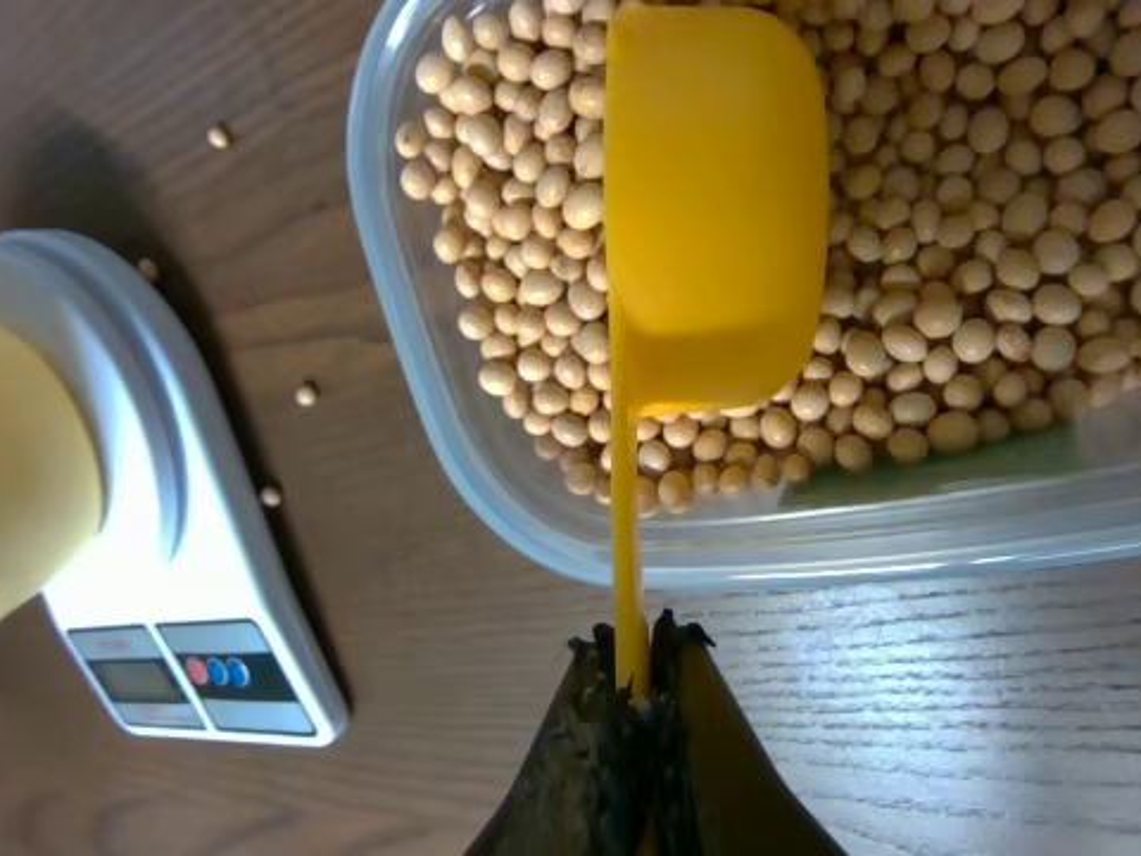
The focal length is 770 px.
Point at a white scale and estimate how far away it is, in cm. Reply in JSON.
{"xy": [174, 602], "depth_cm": 30.3}
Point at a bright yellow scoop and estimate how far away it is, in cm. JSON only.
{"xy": [711, 96], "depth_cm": 10.5}
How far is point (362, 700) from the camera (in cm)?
30.4
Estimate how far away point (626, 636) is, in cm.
8.5
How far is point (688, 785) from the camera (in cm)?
6.2
